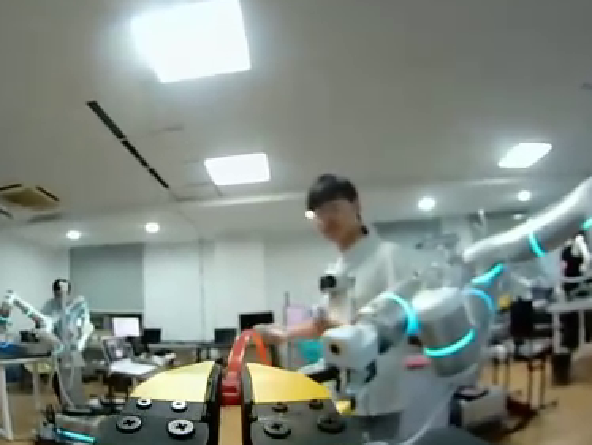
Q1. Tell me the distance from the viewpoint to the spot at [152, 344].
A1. 460cm

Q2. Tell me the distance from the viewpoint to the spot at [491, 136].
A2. 334cm

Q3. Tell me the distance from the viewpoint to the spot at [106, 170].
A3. 298cm

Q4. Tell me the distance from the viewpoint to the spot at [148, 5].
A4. 134cm

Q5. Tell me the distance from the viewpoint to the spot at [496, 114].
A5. 285cm

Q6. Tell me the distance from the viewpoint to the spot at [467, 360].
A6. 53cm

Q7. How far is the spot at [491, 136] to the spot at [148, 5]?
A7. 362cm

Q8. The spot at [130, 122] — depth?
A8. 232cm

